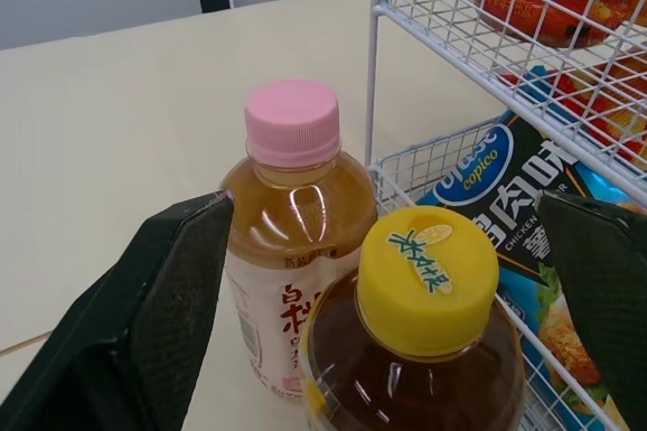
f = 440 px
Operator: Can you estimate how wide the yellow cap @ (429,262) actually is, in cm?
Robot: around 2.7 cm
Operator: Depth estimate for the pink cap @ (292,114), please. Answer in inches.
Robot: around 5.2 in
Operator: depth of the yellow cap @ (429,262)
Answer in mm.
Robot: around 92 mm
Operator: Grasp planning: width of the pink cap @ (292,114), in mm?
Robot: around 28 mm
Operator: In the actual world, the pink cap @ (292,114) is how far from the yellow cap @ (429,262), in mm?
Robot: around 63 mm
